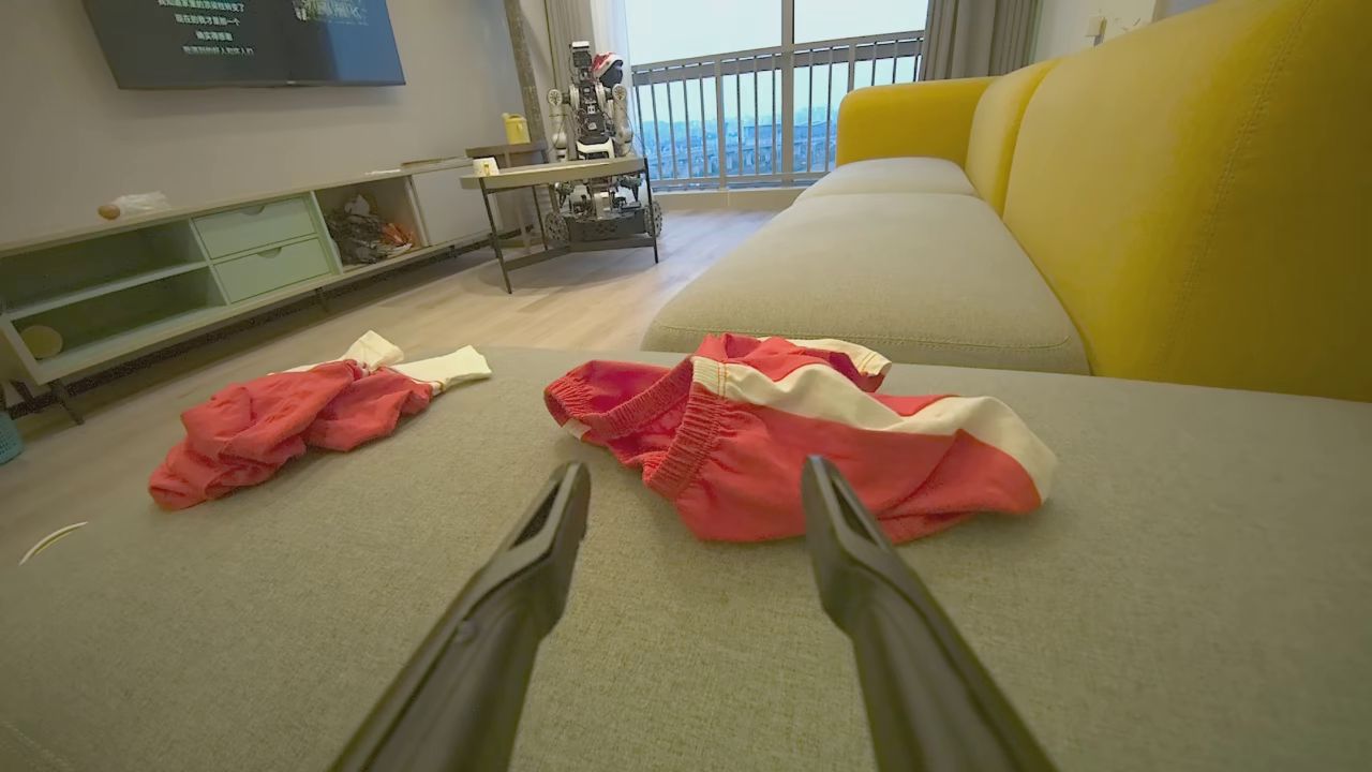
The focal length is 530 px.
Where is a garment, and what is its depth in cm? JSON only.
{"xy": [716, 421], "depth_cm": 25.2}
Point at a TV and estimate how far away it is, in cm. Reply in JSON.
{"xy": [183, 44], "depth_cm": 174.8}
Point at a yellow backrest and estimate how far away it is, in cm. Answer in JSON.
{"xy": [1188, 199], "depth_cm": 45.7}
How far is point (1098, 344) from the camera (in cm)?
59.4
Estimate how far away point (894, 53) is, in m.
3.173
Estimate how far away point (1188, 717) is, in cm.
17.5
